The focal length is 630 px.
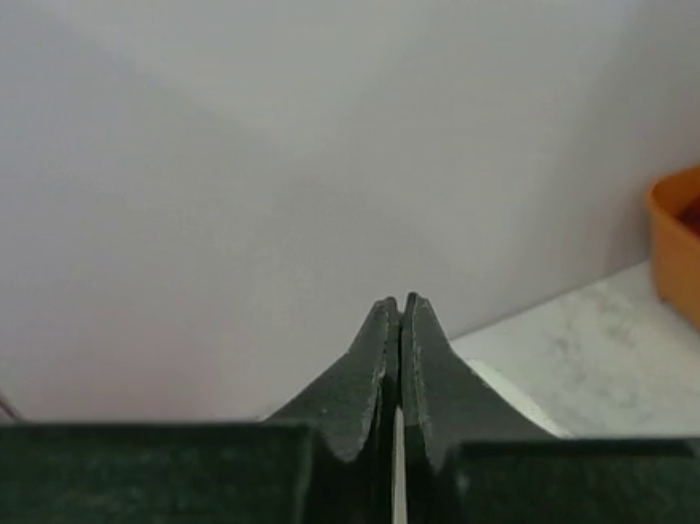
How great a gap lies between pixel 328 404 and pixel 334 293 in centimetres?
74.1

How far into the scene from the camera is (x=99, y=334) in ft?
2.509

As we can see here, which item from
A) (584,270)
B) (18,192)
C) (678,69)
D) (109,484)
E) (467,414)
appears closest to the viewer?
(109,484)

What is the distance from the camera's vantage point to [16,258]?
2.240 feet

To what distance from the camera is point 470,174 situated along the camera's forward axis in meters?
0.775

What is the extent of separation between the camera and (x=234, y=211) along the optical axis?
71.8 cm

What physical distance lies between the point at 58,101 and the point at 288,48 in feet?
0.727

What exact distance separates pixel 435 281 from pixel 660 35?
429 millimetres

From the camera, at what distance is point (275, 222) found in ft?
2.430

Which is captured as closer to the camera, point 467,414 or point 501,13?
point 467,414

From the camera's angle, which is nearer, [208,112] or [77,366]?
[208,112]

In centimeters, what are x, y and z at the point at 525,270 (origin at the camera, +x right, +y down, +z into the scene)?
(25.6, 1.3, 89.8)

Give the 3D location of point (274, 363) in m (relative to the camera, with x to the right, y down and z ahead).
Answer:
(-0.101, 0.136, 0.866)

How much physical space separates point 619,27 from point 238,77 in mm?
450

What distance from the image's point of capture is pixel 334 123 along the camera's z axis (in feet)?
2.258

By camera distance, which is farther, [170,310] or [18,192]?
[170,310]

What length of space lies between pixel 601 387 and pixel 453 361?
784 millimetres

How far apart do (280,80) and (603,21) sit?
1.263 ft

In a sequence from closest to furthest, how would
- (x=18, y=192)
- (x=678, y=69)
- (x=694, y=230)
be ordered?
(x=18, y=192) → (x=678, y=69) → (x=694, y=230)

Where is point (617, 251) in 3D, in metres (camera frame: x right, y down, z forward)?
(0.412, -0.016, 0.929)

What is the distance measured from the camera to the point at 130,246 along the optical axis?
709 mm

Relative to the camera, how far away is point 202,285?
2.506 ft

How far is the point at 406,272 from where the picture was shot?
33.03 inches
